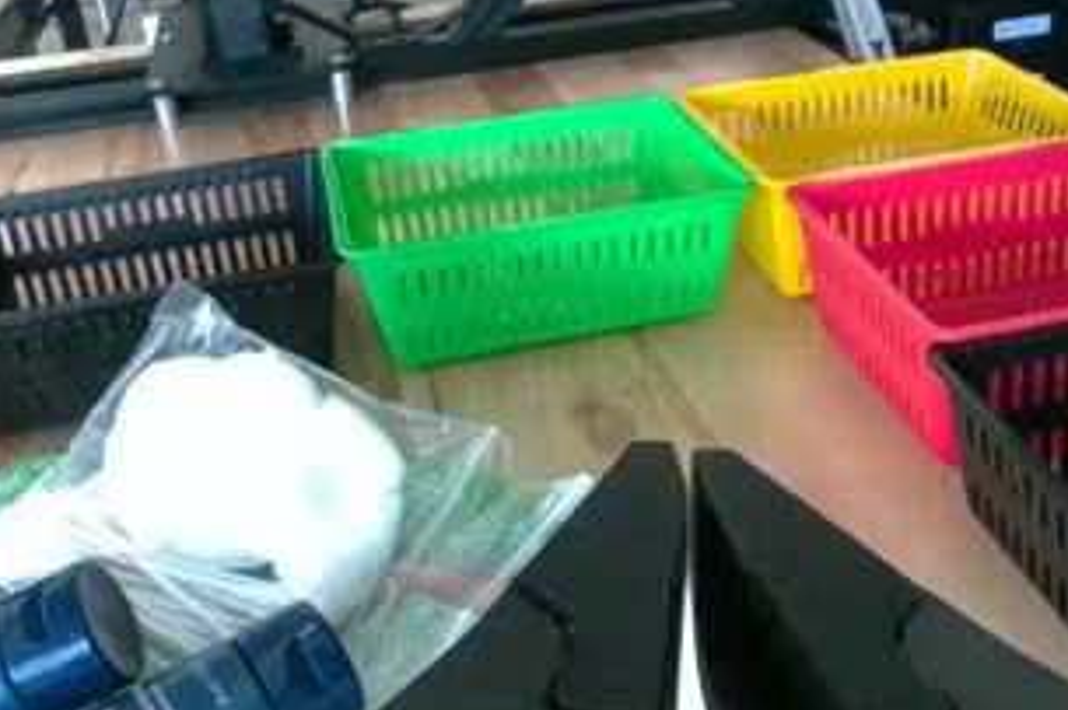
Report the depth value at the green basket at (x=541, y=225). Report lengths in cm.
around 40.1 cm
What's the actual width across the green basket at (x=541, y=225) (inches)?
around 5.7 in
